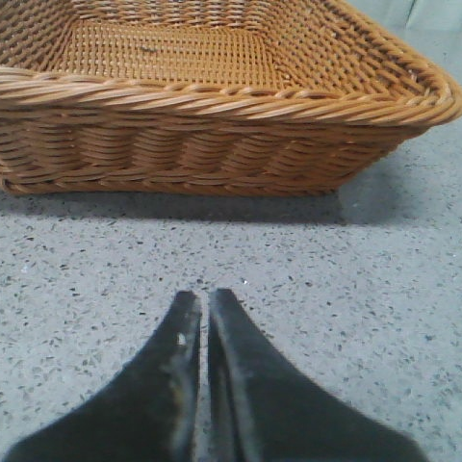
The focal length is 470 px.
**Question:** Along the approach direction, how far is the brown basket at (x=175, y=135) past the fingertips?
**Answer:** ~92 mm.

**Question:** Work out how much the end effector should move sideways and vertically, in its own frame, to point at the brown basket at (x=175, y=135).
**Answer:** Left 10 mm / up 34 mm.

